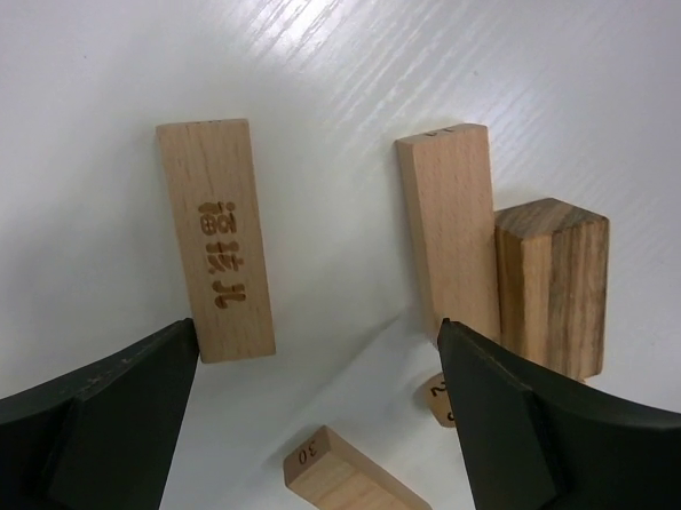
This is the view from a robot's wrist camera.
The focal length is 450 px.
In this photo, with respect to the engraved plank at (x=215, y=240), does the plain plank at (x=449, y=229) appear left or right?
right
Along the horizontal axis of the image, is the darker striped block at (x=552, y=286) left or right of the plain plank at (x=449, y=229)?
right
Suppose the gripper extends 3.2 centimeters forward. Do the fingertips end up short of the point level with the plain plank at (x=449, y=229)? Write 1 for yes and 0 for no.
0
